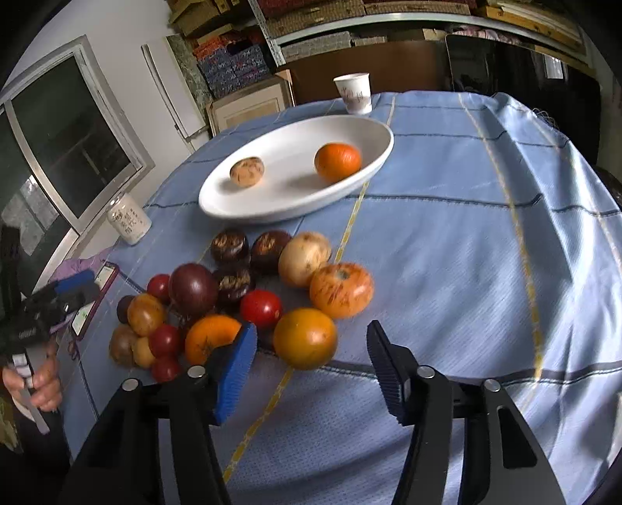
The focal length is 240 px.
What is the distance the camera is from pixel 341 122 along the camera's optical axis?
0.322 metres

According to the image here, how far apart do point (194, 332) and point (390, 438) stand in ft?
0.436

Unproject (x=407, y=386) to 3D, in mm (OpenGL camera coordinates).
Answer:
(33, -43, -72)

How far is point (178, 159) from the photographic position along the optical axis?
1.279 meters

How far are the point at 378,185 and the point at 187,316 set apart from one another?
22.2 cm

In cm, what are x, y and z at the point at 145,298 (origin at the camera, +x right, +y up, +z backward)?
(-15.8, -3.2, -18.6)

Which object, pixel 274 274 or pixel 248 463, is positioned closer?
pixel 248 463

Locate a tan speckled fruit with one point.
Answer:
(247, 172)

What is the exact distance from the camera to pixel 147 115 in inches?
38.71

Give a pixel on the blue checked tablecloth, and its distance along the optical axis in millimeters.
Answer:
(467, 253), 157 millimeters

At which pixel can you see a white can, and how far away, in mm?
[129, 222], 323 mm

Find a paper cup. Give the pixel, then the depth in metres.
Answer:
(353, 93), 0.376 metres

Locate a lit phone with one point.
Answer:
(93, 299)

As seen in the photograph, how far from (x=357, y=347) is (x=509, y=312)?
0.108 m

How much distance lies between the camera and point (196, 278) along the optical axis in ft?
0.511

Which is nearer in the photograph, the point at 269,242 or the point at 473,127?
the point at 269,242

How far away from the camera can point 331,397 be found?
0.126 metres

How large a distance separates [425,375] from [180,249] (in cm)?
30.6

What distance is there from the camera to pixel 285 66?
1003 millimetres

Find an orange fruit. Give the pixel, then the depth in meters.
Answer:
(305, 338), 0.126 meters

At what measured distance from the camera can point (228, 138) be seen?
573mm

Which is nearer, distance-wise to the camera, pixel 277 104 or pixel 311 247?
pixel 311 247

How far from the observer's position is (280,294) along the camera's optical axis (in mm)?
187
